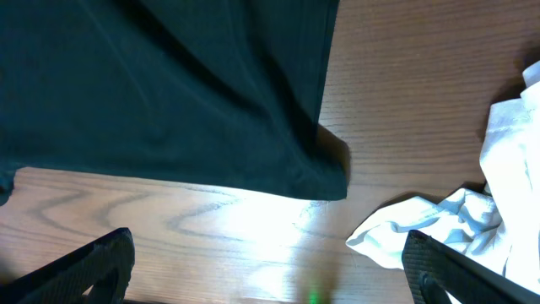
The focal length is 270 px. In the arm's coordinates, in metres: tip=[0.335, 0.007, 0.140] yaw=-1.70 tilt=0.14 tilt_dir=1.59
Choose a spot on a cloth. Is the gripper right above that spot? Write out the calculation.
Cloth: pixel (484, 225)
Going straight down, the gripper lands at: (294, 114)
Gap right in the picture ≈ 0.165 m
Gap up in the picture ≈ -0.080 m
Picture right, in the arm's axes = (cos(yaw), sin(yaw)) = (cos(-1.70), sin(-1.70)) = (-0.129, -0.992)
Picture up, in the arm's axes = (-sin(yaw), cos(yaw)) = (0.992, -0.129)
Move = gap right × picture right + gap up × picture up = 0.165 × (-0.129, -0.992) + (-0.080) × (0.992, -0.129) = (-0.101, -0.153) m
Goal = tip + move = (0.335, 0.007) + (-0.101, -0.153) = (0.234, -0.146) m
Length of the move = √((-0.101)² + (-0.153)²) = 0.183 m
Lined up (within 0.02 m)? 0.183 ≥ 0.02, so no
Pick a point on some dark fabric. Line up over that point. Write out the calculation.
Dark fabric: pixel (160, 89)
Going straight down, the gripper lands at: (294, 114)
Gap right in the picture ≈ -0.120 m
Gap up in the picture ≈ 0.016 m
Picture right, in the arm's axes = (cos(yaw), sin(yaw)) = (cos(-1.70), sin(-1.70)) = (-0.129, -0.992)
Picture up, in the arm's axes = (-sin(yaw), cos(yaw)) = (0.992, -0.129)
Move = gap right × picture right + gap up × picture up = -0.120 × (-0.129, -0.992) + 0.016 × (0.992, -0.129) = (0.031, 0.117) m
Goal = tip + move = (0.335, 0.007) + (0.031, 0.117) = (0.366, 0.124) m
Length of the move = √(0.031² + 0.117²) = 0.121 m
Lined up to begin with (within 0.02 m)? 0.121 ≥ 0.02, so no
